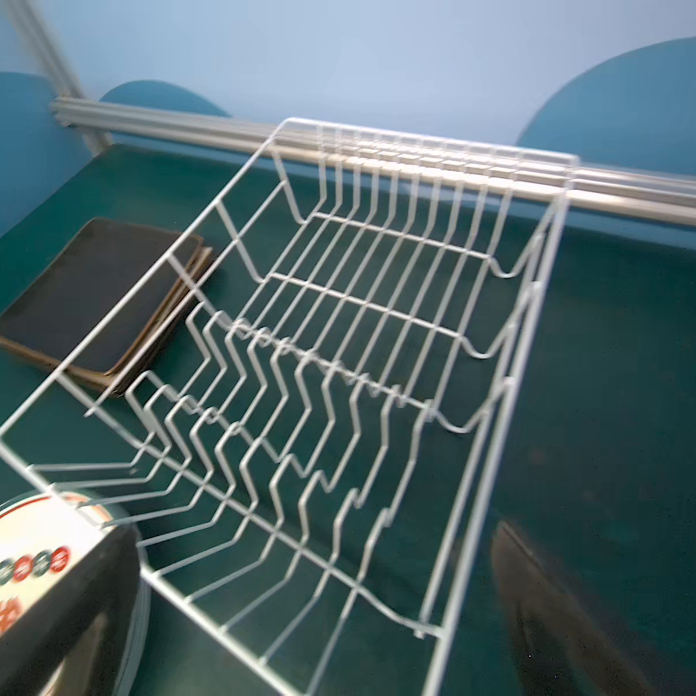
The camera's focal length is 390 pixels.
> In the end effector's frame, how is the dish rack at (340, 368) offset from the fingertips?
3.3cm right, then 12.3cm down, then 27.2cm forward
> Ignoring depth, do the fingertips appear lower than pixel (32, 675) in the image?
No
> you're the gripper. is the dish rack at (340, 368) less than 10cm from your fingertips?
No
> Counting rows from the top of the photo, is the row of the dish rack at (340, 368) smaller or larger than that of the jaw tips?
Smaller
